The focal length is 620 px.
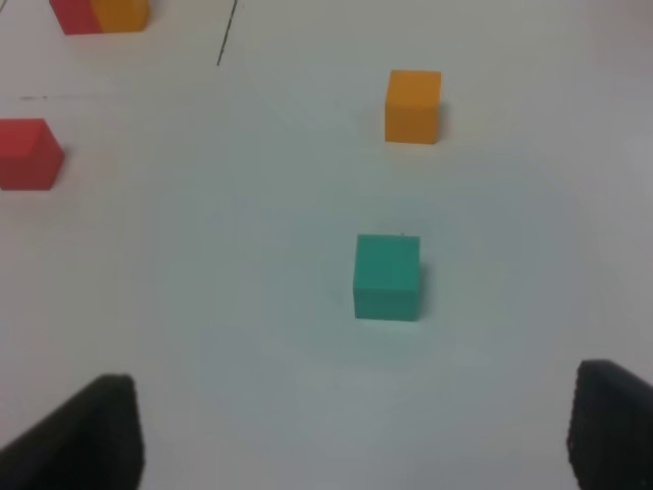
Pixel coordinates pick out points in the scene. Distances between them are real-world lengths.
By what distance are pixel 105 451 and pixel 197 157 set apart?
1.422ft

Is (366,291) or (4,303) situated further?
(4,303)

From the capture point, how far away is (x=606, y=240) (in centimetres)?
43.9

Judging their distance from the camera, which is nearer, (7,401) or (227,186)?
(7,401)

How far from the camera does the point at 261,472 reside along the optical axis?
14.13 inches

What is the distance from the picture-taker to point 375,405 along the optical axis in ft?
1.242

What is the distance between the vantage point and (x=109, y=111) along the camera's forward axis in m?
0.555

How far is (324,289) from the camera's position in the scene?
0.430m

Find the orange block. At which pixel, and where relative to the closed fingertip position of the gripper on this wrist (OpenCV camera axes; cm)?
[413,105], offset (6.2, -13.7, 35.5)

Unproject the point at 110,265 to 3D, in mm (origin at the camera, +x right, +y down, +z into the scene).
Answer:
(-158, 15, 453)

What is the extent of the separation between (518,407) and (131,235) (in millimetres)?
298

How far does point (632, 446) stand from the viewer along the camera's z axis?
96mm

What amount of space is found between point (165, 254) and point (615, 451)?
0.393 meters

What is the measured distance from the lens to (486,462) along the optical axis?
0.355 m

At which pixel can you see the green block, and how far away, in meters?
(387,277), 0.388 meters

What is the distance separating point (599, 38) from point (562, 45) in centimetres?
3.6

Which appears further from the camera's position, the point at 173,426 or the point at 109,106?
the point at 109,106

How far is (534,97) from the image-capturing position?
53.2cm

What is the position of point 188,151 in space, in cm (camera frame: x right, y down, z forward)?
(-11.7, -7.9, 52.0)
